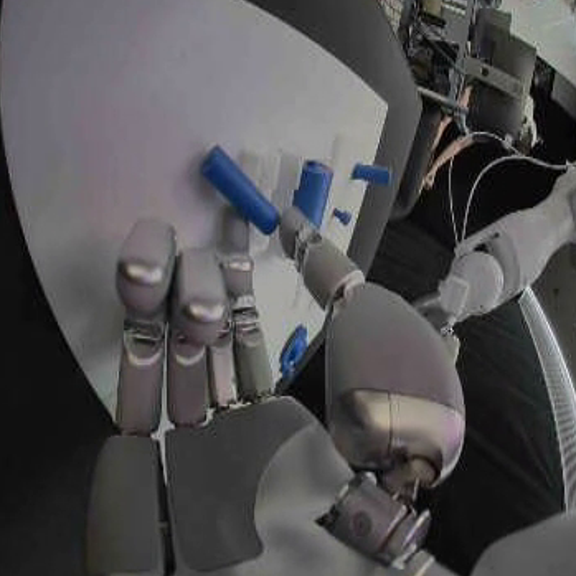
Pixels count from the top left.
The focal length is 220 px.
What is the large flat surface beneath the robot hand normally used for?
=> Holding objects or working on.
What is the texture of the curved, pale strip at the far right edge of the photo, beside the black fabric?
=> It has a ridged texture with many fine parallel lines.
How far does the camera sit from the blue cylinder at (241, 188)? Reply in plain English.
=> Around 10.8 centimetres.
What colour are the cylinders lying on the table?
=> The cylinders on the table are blue.
